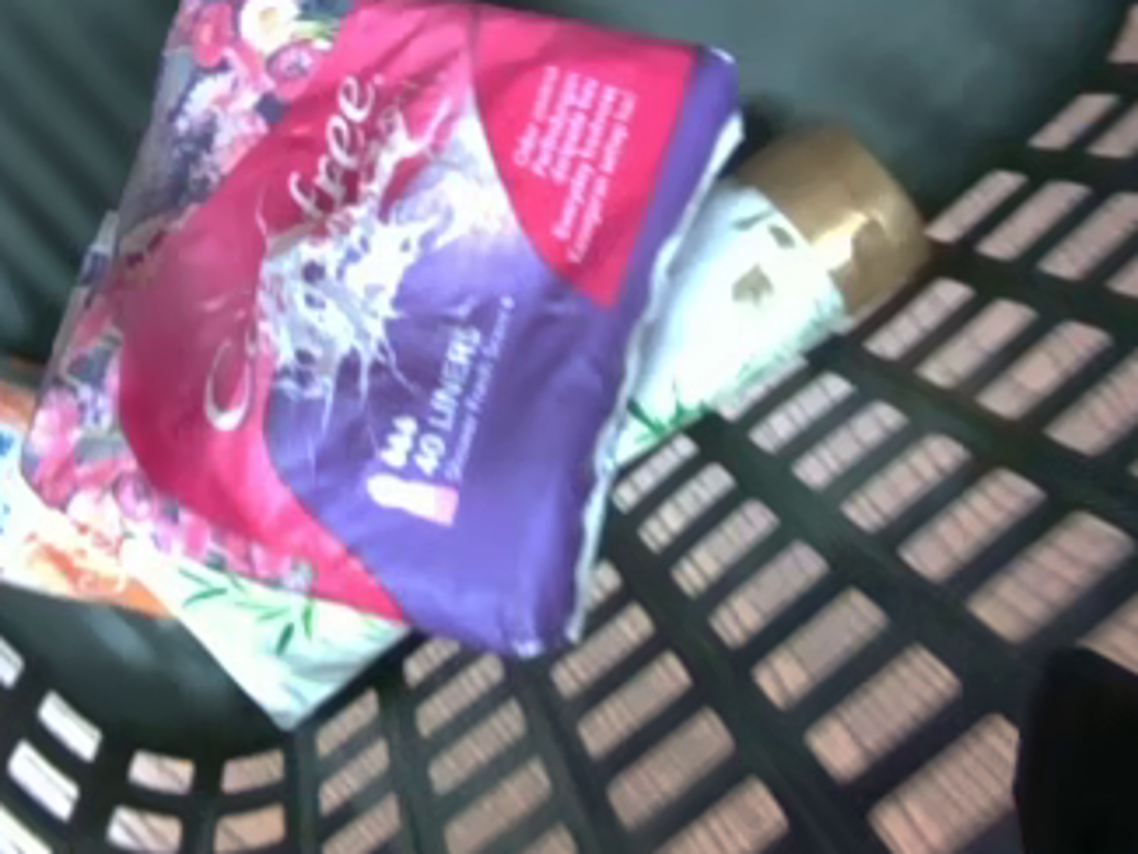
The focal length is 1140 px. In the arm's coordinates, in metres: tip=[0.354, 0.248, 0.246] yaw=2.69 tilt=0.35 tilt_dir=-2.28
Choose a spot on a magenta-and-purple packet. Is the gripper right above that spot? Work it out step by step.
Magenta-and-purple packet: pixel (386, 306)
Going straight down, the gripper lands at: (344, 398)
Error right in the picture ≈ 0.008 m
Error up in the picture ≈ 0.017 m
Picture right, in the arm's axes = (cos(yaw), sin(yaw)) = (cos(2.69), sin(2.69)) = (-0.900, 0.436)
Picture up, in the arm's axes = (-sin(yaw), cos(yaw)) = (-0.436, -0.900)
Move = error right * picture right + error up * picture up = 0.008 * (-0.900, 0.436) + 0.017 * (-0.436, -0.900) = (-0.015, -0.012) m
Target = tip + move = (0.354, 0.248) + (-0.015, -0.012) = (0.339, 0.236) m
Distance to move = sqrt((-0.015)^2 + (-0.012)^2) = 0.019 m
Lined up (within 0.02 m)? 0.019 < 0.02, so yes
